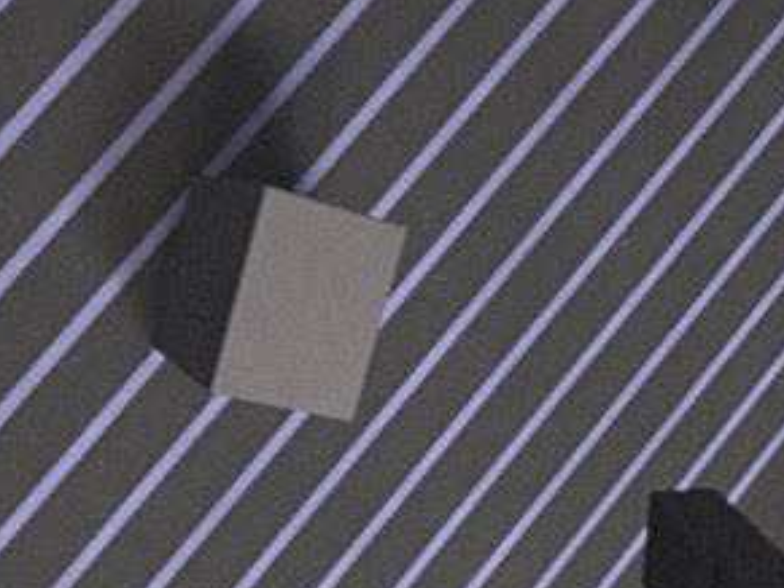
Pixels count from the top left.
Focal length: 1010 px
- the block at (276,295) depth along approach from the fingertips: 10.9 cm
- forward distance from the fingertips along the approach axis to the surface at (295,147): 18.4 cm
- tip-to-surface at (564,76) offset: right by 9.1 cm, then up by 5.7 cm, then forward by 22.5 cm
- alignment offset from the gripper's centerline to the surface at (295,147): left by 0.3 cm, then up by 3.7 cm
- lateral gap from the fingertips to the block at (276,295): left by 0.7 cm
